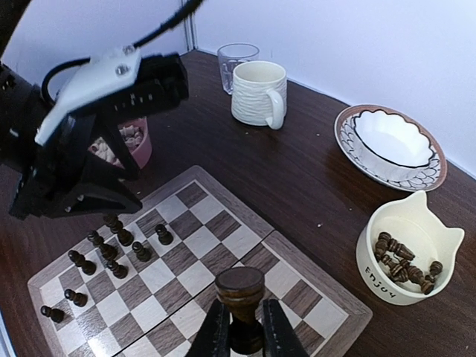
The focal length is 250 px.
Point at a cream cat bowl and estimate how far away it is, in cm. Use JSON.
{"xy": [407, 219], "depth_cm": 28.2}
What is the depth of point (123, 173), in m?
0.21
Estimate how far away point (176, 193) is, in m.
0.31
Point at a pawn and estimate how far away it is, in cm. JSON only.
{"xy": [143, 253], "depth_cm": 24.1}
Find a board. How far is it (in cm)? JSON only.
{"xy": [149, 312], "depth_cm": 21.1}
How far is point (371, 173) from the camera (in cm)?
30.8
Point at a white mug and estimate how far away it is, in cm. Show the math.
Position in the image: (255, 111)
Endpoints: (233, 92), (286, 96)
Apparent span = √((286 − 233)² + (96 − 92)²) = 53 px
Real span ≈ 9.0 cm
Distance from the camera = focal length × real span / apparent span = 250 × 9.0 / 53 = 42.5 cm
